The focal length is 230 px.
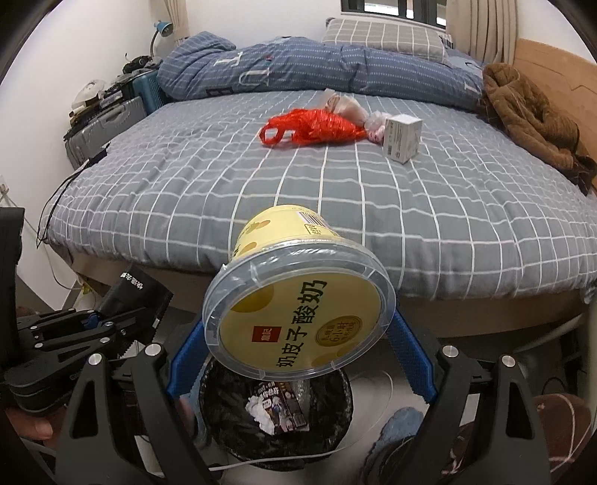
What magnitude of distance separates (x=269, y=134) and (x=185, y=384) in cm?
45.4

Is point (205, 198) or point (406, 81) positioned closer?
point (205, 198)

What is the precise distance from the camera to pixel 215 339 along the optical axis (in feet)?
0.272

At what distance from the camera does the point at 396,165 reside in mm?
323

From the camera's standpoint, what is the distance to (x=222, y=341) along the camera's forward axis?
85 millimetres

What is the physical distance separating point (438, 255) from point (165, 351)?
25.5cm

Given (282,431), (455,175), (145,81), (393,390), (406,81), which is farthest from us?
(145,81)

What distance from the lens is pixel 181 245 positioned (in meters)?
0.259

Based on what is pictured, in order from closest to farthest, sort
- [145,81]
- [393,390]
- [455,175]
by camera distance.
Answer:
1. [455,175]
2. [393,390]
3. [145,81]

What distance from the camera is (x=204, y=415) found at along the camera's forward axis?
0.981ft

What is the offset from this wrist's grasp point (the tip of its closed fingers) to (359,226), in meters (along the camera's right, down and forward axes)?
(0.057, -0.054, 0.110)

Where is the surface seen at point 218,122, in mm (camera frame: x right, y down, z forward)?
(-227, -319, 519)

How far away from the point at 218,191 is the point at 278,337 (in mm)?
244

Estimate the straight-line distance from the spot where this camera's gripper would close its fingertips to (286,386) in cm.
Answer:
49.7

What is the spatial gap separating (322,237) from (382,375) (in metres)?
0.643

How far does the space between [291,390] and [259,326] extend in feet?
1.768

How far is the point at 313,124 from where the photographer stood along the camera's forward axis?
13.56 inches

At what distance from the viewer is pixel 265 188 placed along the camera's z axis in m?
0.272

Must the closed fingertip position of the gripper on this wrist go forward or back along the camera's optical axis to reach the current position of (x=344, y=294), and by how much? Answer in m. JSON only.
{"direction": "back", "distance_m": 0.046}

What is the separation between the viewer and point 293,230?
97 millimetres

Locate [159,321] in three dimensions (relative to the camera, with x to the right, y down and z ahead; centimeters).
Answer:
(-13.0, 7.1, 16.9)

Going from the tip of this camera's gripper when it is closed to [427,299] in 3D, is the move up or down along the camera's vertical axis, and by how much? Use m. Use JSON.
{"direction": "down", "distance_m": 0.031}

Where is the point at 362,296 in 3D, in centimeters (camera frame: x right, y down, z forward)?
(2.3, 2.1, 8.6)

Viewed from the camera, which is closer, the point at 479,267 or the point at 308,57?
the point at 479,267

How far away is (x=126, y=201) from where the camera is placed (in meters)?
0.297

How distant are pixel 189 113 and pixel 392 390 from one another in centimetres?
116.9

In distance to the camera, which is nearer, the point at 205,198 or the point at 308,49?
the point at 205,198
